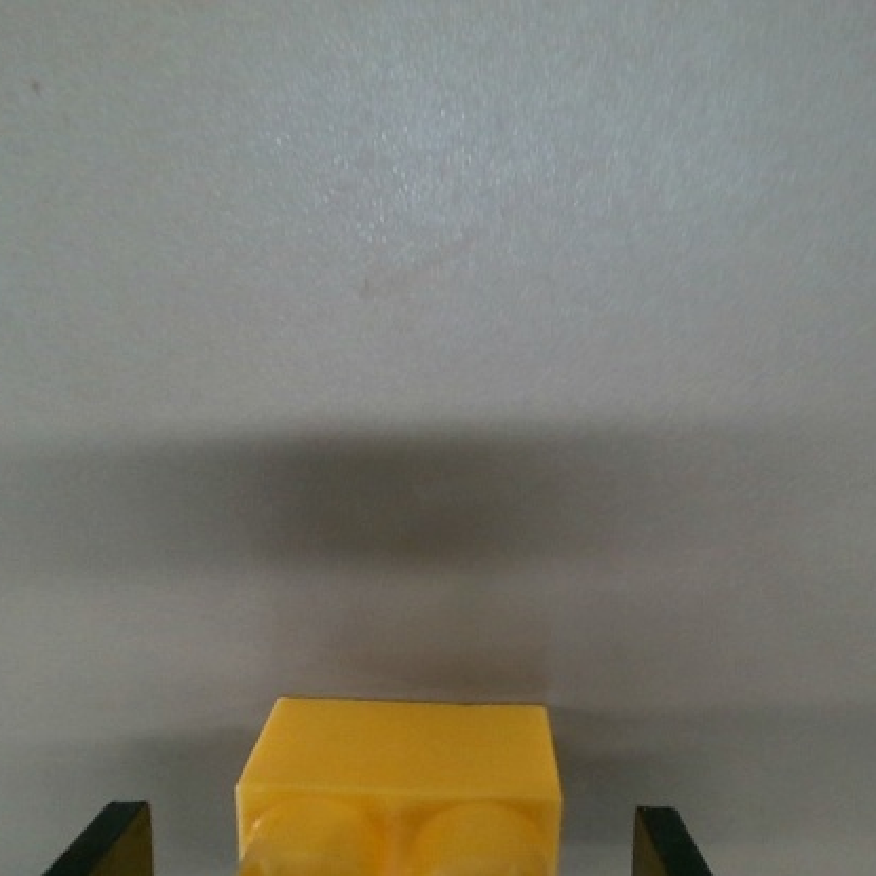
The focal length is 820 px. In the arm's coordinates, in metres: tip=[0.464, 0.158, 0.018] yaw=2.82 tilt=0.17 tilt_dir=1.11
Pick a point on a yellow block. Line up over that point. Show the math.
Yellow block: pixel (397, 841)
Where the gripper would land: (396, 825)
Offset right in the picture ≈ 0.002 m
Offset up in the picture ≈ 0.005 m
Picture right, in the arm's axes = (cos(yaw), sin(yaw)) = (cos(2.82), sin(2.82)) = (-0.949, 0.316)
Picture up, in the arm's axes = (-sin(yaw), cos(yaw)) = (-0.316, -0.949)
Move = offset right × picture right + offset up × picture up = 0.002 × (-0.949, 0.316) + 0.005 × (-0.316, -0.949) = (-0.003, -0.004) m
New position = tip + move = (0.464, 0.158) + (-0.003, -0.004) = (0.461, 0.154) m
Length of the move = √((-0.003)² + (-0.004)²) = 0.005 m
Lined up already (within 0.02 m)? 0.005 < 0.02, so yes
